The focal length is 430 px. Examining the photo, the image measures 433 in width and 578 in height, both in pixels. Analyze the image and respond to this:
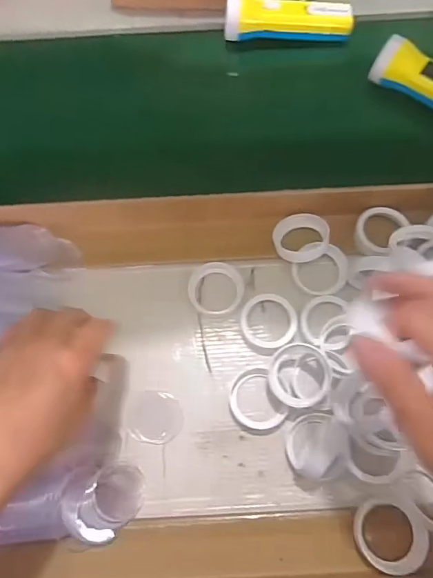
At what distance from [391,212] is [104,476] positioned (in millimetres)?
365

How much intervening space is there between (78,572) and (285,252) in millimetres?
330

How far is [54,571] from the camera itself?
1.115ft

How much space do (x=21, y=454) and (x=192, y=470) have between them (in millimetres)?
162

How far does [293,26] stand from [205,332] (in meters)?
0.40

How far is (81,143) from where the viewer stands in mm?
671

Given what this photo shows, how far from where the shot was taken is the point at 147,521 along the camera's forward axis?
1.205 feet

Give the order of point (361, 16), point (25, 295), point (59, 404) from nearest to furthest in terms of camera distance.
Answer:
point (59, 404) → point (25, 295) → point (361, 16)

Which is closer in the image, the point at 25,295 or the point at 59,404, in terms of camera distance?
the point at 59,404

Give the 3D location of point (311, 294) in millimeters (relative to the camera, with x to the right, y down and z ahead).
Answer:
(93, 5, 414)

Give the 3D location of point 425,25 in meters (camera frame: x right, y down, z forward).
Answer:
(0.274, -0.345, 0.558)

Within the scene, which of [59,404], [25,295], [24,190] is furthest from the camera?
[24,190]

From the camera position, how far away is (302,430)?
0.38 metres

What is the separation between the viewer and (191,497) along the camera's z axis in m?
0.37

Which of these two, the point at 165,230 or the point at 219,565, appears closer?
the point at 219,565

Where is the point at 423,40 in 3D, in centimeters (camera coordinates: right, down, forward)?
(27.3, -32.8, 56.3)

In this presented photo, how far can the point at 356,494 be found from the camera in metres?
0.35

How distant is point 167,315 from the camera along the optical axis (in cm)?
42.9

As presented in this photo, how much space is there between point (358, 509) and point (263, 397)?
0.384 feet

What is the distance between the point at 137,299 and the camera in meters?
0.43

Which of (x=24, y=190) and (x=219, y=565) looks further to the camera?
(x=24, y=190)

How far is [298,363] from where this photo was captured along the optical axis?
39.3 cm

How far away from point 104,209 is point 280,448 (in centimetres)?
28.6
